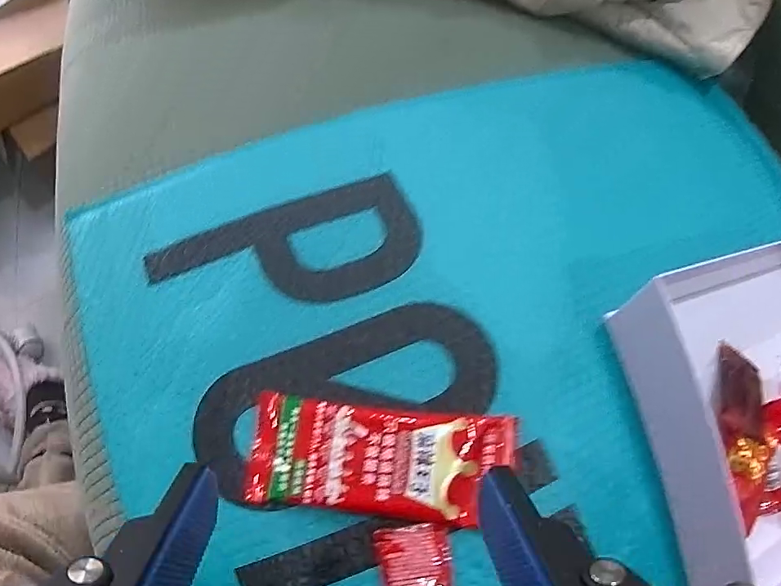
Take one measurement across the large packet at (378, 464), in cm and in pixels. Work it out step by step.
True size ≈ 5.5 cm
Endpoints: (373, 516), (384, 408)
Size in the image = √((384 − 373)² + (516 − 408)²) = 109 px
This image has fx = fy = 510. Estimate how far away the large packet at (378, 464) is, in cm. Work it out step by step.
Distance = focal length × true size ÷ size in the image = 510 × 5.5 ÷ 109 = 25.7 cm
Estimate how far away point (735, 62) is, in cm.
37.4
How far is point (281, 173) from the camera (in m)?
0.323
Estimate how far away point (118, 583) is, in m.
0.073
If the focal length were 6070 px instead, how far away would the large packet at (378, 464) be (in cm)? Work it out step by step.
Distance = focal length × true size ÷ size in the image = 6070 × 5.5 ÷ 109 = 306.3 cm
